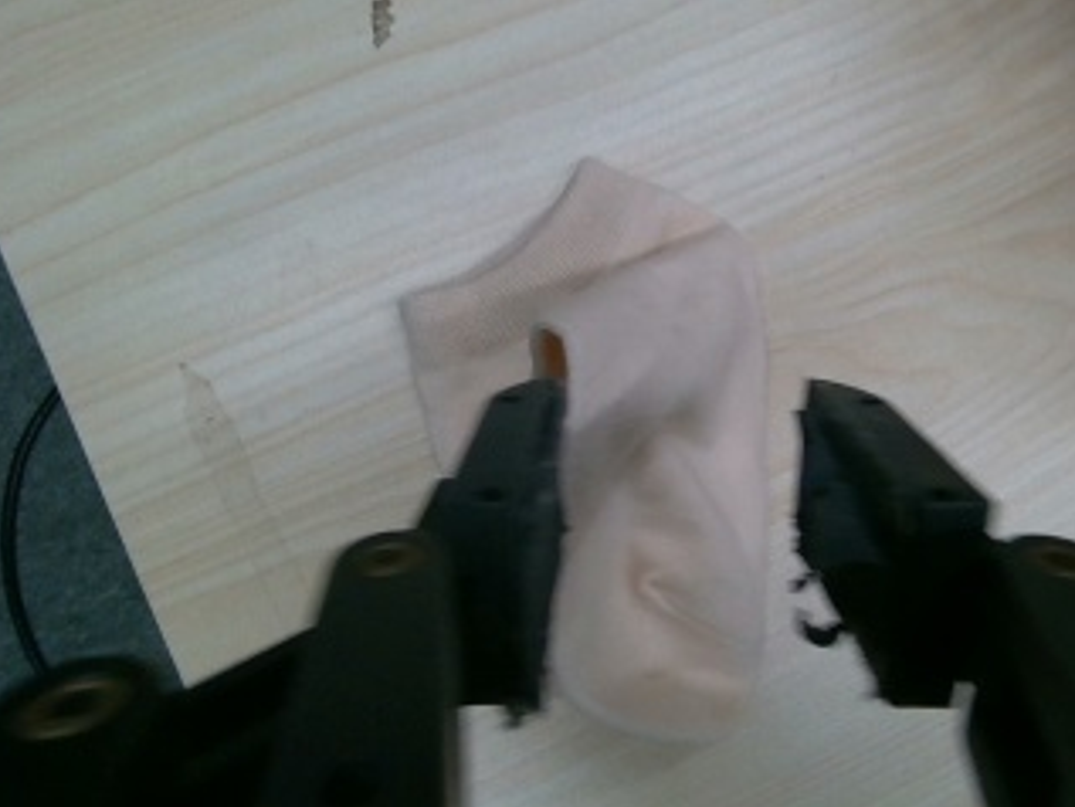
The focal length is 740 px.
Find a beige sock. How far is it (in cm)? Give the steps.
Position in the image: (673, 503)
Opposite edges: (584, 164), (584, 706)
Size in the image = 706 − 164 = 542 px
Actual size ≈ 13.3 cm
Depth = focal length × actual size / size in the image = 740 × 13.3 / 542 = 18.2 cm
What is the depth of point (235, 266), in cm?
18.5
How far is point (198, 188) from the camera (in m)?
0.186
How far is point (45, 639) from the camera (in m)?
0.779
